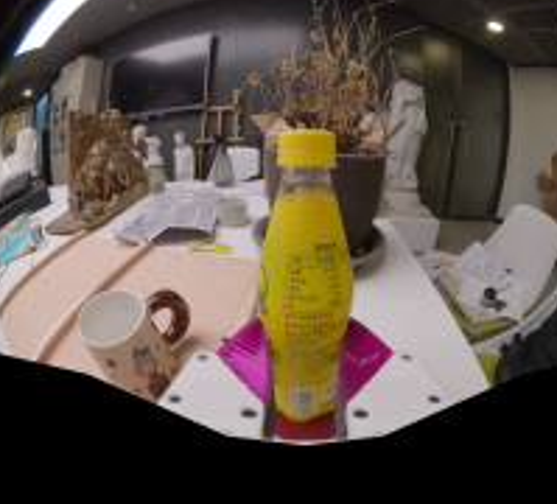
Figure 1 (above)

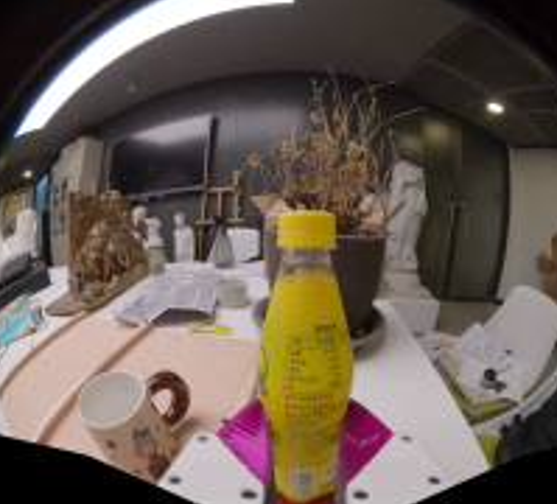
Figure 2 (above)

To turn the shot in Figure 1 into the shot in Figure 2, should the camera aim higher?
yes
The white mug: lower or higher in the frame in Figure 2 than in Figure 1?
lower
